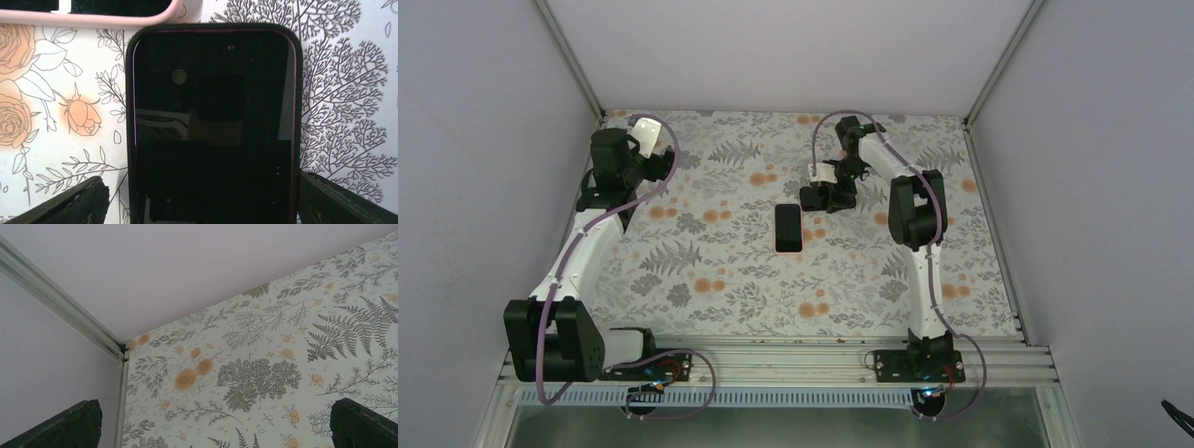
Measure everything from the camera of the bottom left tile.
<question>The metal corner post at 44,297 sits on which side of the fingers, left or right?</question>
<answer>Left, judging by the image.</answer>
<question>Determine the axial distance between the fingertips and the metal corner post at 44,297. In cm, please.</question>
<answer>About 32.5 centimeters along the axis.</answer>
